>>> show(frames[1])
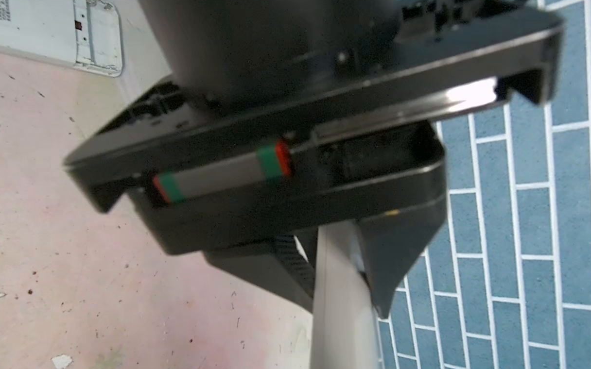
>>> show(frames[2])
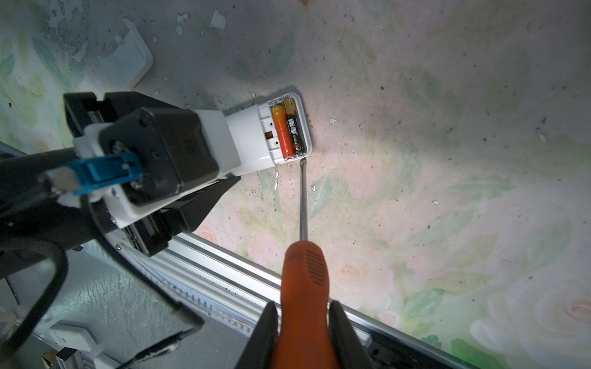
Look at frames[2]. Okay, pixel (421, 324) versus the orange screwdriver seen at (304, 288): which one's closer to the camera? The orange screwdriver seen at (304, 288).
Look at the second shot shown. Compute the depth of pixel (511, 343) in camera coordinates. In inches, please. 8.3 inches.
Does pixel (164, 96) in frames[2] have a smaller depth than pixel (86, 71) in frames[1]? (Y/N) Y.
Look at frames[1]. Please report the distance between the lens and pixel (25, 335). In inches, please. 8.8 inches.
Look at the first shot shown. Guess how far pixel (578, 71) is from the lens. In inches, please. 14.3 inches.
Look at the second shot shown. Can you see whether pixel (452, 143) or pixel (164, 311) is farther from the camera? Pixel (164, 311).
